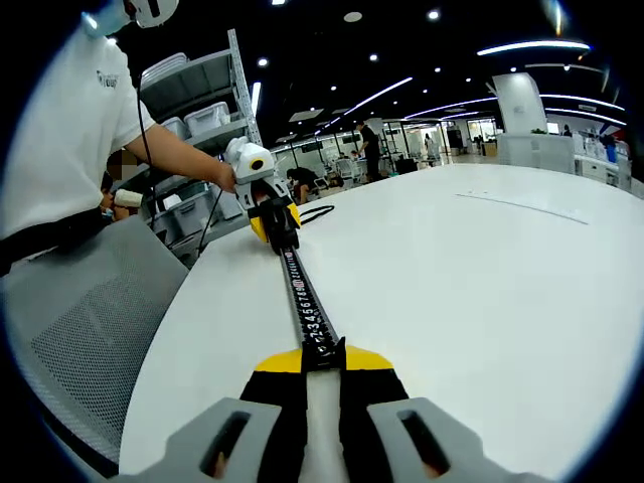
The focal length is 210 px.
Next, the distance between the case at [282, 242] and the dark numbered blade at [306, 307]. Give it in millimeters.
173 mm
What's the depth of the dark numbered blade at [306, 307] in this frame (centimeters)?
15.9 cm
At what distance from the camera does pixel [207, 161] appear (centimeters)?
37.8 cm
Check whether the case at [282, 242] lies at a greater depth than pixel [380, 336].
Yes
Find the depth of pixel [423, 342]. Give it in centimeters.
11.5 cm
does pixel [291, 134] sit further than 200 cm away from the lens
Yes
